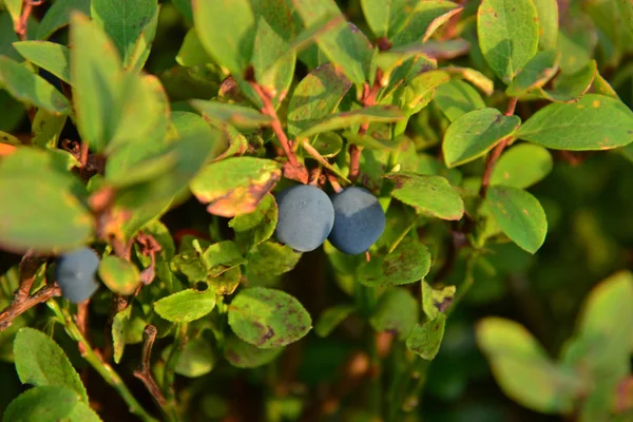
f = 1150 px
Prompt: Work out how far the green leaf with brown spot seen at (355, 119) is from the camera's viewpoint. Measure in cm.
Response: 14.6 cm

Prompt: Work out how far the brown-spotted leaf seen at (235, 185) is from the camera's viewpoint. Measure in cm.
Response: 15.1 cm

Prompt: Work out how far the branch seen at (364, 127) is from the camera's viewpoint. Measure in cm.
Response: 16.1 cm

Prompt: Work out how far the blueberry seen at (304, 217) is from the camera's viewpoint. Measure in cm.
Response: 15.6 cm

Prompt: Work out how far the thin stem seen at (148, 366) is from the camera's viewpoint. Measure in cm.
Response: 17.3 cm

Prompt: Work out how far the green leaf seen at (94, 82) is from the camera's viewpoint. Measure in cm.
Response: 13.7 cm

